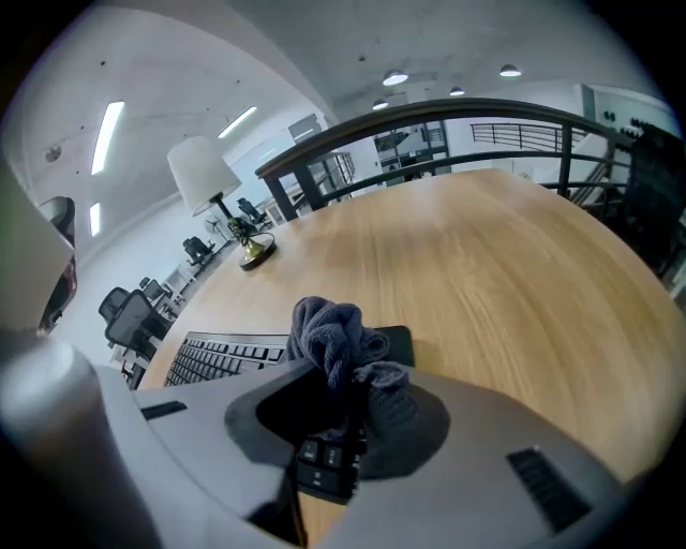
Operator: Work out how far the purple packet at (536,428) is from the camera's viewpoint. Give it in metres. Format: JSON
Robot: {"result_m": null}
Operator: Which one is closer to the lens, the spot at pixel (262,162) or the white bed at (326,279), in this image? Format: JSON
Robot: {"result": null}
Operator: whats closer to the camera the spot at pixel (209,357) or the spot at pixel (408,315)
Format: JSON
Robot: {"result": "spot at pixel (408,315)"}
Operator: What's the camera's distance to the spot at pixel (230,278) (metres)? Format: JSON
Robot: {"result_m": 0.437}
